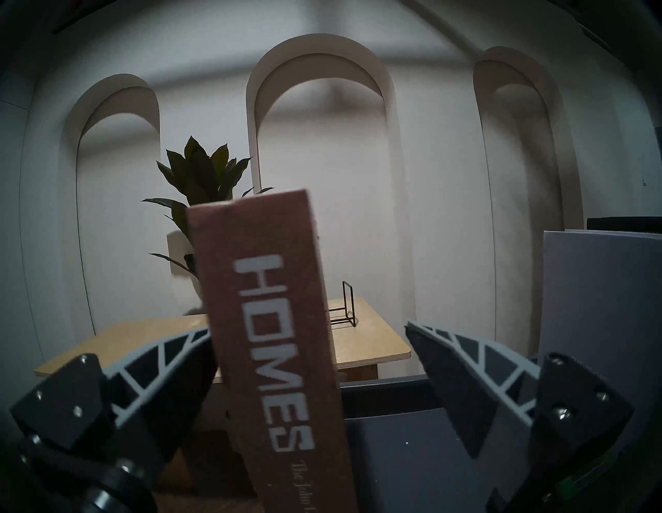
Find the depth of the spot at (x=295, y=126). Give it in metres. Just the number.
1.44

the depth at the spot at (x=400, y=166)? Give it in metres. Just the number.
1.35

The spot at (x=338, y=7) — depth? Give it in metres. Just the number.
1.22

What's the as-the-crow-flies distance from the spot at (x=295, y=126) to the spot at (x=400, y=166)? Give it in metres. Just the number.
0.66

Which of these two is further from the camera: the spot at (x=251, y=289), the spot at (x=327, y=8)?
spot at (x=327, y=8)

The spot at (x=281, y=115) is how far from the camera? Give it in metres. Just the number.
1.44

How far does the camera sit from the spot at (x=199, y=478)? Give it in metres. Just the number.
0.97

